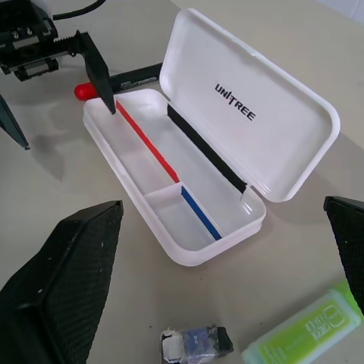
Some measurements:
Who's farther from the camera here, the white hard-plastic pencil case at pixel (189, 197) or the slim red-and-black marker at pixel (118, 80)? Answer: slim red-and-black marker
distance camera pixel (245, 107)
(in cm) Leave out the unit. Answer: 23.2
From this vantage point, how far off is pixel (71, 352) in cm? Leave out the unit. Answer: 6.5
